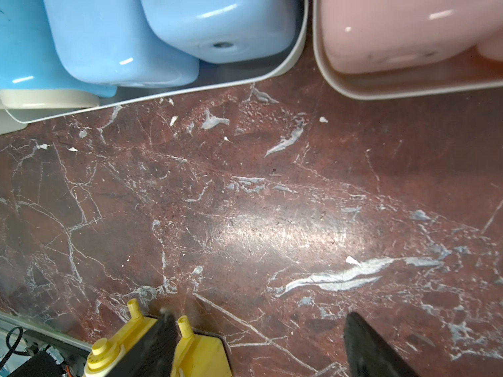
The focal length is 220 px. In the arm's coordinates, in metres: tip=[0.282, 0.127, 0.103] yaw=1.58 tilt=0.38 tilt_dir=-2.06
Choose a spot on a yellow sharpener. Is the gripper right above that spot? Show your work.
Yellow sharpener: pixel (201, 371)
Spot straight below the gripper: (299, 230)
Offset right in the image ≈ -0.084 m
Offset up in the image ≈ -0.141 m
Image right, in the arm's axes = (cos(yaw), sin(yaw)) = (cos(1.58), sin(1.58)) = (-0.009, 1.000)
Image up, in the arm's axes = (-sin(yaw), cos(yaw)) = (-1.000, -0.009)
Move = offset right × image right + offset up × image up = -0.084 × (-0.009, 1.000) + (-0.141) × (-1.000, -0.009) = (0.142, -0.083) m
Goal = tip + move = (0.282, 0.127) + (0.142, -0.083) = (0.424, 0.044) m
Distance to move = √(0.142² + (-0.083)²) = 0.164 m
Lined up (within 0.02 m)? 0.164 ≥ 0.02, so no
